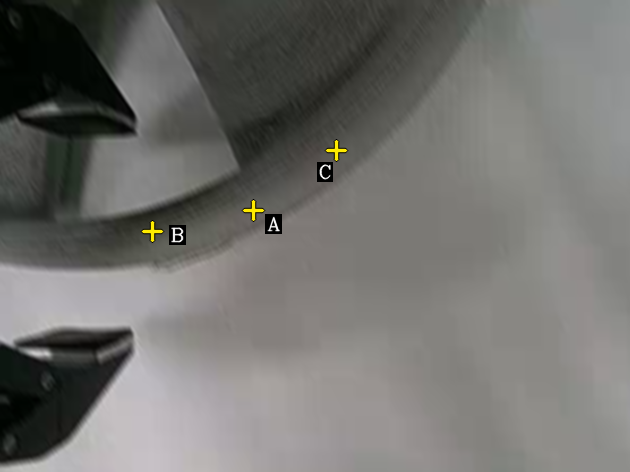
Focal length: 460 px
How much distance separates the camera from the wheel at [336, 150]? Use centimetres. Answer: 12.1 centimeters
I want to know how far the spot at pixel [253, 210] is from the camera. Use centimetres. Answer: 12.4 centimeters
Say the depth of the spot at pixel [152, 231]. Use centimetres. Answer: 12.5 centimeters
